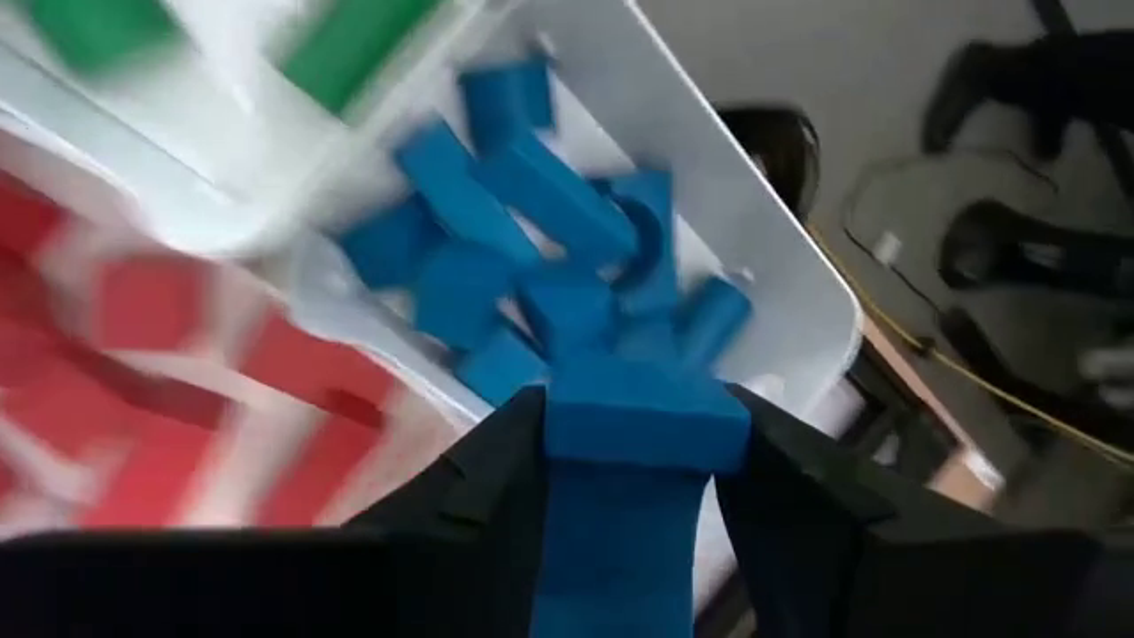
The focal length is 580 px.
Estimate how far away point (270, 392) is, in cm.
24.3
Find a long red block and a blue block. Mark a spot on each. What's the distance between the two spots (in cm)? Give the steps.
Long red block: at (179, 419), depth ≈ 20.8 cm
Blue block: at (521, 171), depth ≈ 22.6 cm
Gap across the image ≈ 15.5 cm
Depth gap = 22.6 - 20.8 = 1.8 cm
Distance = √(gap across the image² + depth gap²) = √(15.5² + 1.8²) = 15.6 cm
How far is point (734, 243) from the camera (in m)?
0.264
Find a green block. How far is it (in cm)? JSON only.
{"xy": [332, 50], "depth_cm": 19.4}
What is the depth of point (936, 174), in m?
1.446
